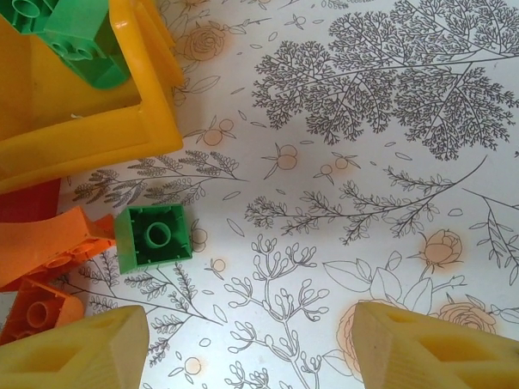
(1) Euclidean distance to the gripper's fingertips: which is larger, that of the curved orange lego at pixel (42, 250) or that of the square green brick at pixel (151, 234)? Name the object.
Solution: the curved orange lego
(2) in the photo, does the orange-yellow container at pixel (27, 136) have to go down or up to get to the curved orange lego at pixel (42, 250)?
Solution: down
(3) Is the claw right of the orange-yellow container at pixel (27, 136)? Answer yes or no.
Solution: yes
